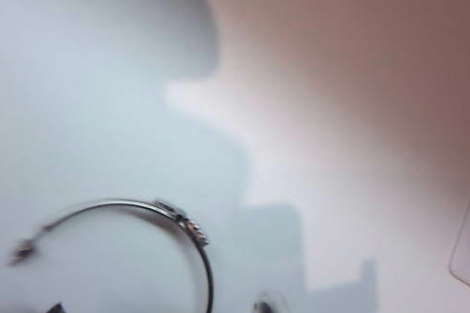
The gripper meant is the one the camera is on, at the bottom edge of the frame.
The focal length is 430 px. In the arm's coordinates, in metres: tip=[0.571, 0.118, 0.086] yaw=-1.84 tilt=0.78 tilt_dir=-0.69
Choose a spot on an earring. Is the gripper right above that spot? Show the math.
Earring: pixel (194, 231)
Where the gripper would land: (136, 284)
Error right in the picture ~ 0.017 m
Error up in the picture ~ 0.015 m
Picture right, in the arm's axes = (cos(yaw), sin(yaw)) = (cos(-1.84), sin(-1.84)) = (-0.266, -0.964)
Picture up, in the arm's axes = (-sin(yaw), cos(yaw)) = (0.964, -0.266)
Move = error right * picture right + error up * picture up = 0.017 * (-0.266, -0.964) + 0.015 * (0.964, -0.266) = (0.010, -0.020) m
Target = tip + move = (0.571, 0.118) + (0.010, -0.020) = (0.581, 0.098) m
Distance to move = sqrt(0.010**2 + (-0.020)**2) = 0.022 m
Lined up (within 0.02 m)? 0.022 >= 0.02, so no
